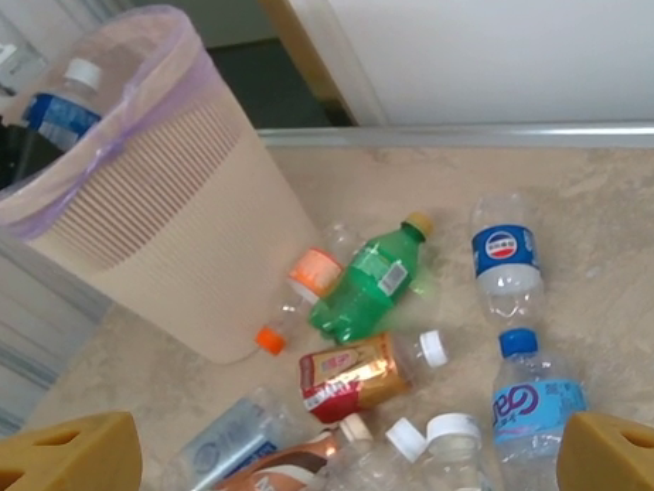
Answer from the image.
- how far r the fingers from the bottle at pixel (x=378, y=276)
[a] 0.708 m
[b] 0.446 m
[c] 0.177 m
[d] 0.281 m
- b
- Is the beige bin at pixel (x=170, y=208) located at the right of the gripper, in this picture?
[a] Yes
[b] No
- b
- Depth to the beige bin at pixel (x=170, y=208), please.
[a] 0.479 m
[b] 1.021 m
[c] 0.225 m
[d] 2.175 m
- a
